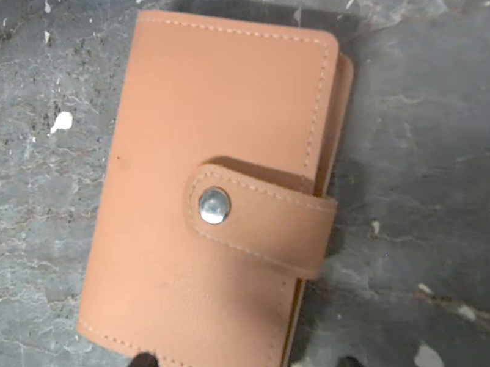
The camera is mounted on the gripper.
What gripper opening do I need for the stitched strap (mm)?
21
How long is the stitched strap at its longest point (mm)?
43
